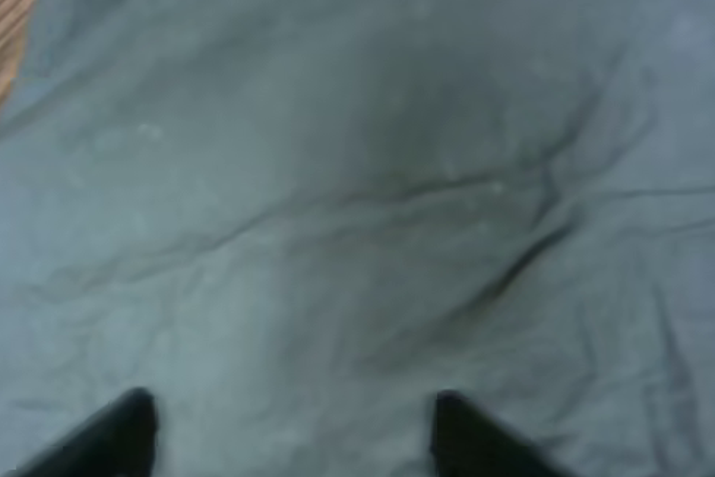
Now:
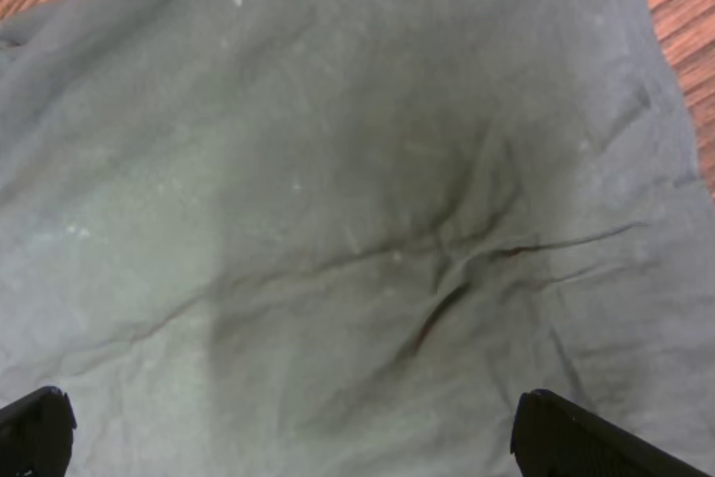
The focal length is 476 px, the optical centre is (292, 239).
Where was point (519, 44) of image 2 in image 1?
out of view
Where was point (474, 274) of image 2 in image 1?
[581, 214]
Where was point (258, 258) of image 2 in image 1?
[342, 176]
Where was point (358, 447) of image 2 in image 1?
[420, 387]
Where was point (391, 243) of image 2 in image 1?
[492, 173]
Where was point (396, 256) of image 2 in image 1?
[497, 187]
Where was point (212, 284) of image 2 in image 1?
[288, 200]
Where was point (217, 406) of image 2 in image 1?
[275, 330]
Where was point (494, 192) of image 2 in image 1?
[620, 126]
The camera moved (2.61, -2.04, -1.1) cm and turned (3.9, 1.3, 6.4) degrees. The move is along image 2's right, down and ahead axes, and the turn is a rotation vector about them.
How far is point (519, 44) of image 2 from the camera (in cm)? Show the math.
Same point in image 1: out of view, so can't triangulate
Estimated depth ≈ 15.5 cm
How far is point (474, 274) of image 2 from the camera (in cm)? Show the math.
Same point in image 1: (581, 214)
Lens distortion: small
Corrected for the turn = (581, 214) rotated by (-3.9, -1.3, -6.4) degrees = (563, 216)
Disparity in x = 563 − 474 = 89 px
Pixels from centre = 563 − 292 = 271 px
Depth = (focal length × move right − pixels from centre × move ahead) ÷ disparity = (476 × 2.61 − 271 × (-1.1)) ÷ 89 = (1242.36 − (-298.1)) ÷ 89 = 1540.46 ÷ 89 = 17.3 cm
